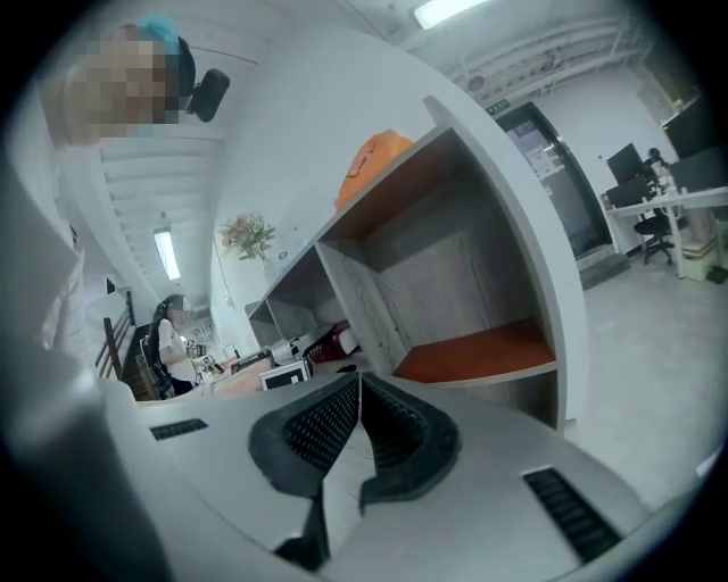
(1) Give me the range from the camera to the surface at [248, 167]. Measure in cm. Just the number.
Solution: 69.8
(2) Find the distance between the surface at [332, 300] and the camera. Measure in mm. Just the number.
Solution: 500
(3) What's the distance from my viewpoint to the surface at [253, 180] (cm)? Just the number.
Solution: 68.0
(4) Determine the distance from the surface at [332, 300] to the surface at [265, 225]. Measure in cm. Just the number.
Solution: 37.2
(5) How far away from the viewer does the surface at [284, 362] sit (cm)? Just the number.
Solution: 20.4
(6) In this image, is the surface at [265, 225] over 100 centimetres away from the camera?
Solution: no
